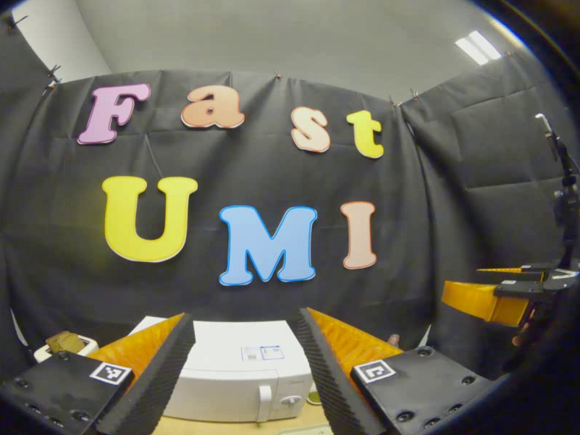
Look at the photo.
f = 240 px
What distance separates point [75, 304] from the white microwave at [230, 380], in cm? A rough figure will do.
Estimated: 66 cm.
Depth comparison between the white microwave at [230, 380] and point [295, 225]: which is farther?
It's point [295, 225].
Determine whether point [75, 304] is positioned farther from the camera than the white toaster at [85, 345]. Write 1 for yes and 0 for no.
1
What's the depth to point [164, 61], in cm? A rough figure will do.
It's roughly 149 cm from the lens.
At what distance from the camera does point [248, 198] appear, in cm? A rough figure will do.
80 cm, roughly.
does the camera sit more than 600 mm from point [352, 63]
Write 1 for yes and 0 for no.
1
